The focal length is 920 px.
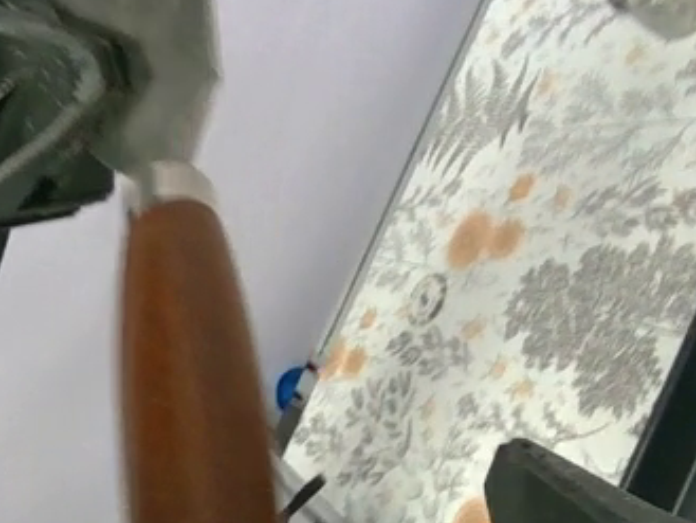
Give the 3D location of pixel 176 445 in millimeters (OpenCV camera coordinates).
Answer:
(-26, 28, 137)

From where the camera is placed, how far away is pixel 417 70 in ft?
2.923

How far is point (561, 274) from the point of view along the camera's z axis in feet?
1.937

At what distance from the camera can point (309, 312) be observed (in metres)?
0.892

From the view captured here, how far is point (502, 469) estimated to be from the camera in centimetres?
14.6

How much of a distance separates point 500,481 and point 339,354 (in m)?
0.631

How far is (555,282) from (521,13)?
26.0 cm

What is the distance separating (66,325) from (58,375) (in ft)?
0.156

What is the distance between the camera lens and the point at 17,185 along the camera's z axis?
0.869 ft

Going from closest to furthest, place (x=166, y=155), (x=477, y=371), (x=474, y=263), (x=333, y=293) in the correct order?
1. (x=166, y=155)
2. (x=477, y=371)
3. (x=474, y=263)
4. (x=333, y=293)

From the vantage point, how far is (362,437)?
69.8 cm

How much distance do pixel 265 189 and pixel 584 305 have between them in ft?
1.223

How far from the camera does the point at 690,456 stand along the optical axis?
454 millimetres

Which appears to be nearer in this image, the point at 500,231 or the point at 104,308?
the point at 500,231

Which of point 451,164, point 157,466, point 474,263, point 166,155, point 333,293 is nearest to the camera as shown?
point 157,466

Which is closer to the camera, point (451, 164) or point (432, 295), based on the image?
point (432, 295)

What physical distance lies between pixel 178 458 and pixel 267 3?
732 mm

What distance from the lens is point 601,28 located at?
2.157 feet

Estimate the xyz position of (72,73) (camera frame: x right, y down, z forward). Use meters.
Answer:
(-0.072, -0.049, 0.236)

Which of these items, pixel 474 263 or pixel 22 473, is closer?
pixel 474 263

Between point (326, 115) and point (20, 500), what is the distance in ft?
1.489

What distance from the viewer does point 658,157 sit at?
0.562 meters

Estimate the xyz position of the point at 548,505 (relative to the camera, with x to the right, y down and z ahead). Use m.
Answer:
(0.027, 0.033, 0.125)
